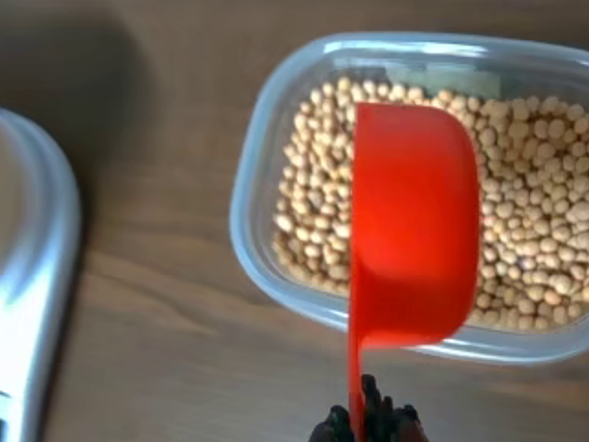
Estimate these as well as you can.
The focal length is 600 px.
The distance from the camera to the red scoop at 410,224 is 4.7 inches.
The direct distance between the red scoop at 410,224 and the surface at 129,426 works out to 10.5 inches.
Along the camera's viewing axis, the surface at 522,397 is 10.2 inches out.
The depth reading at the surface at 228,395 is 12.4 inches.
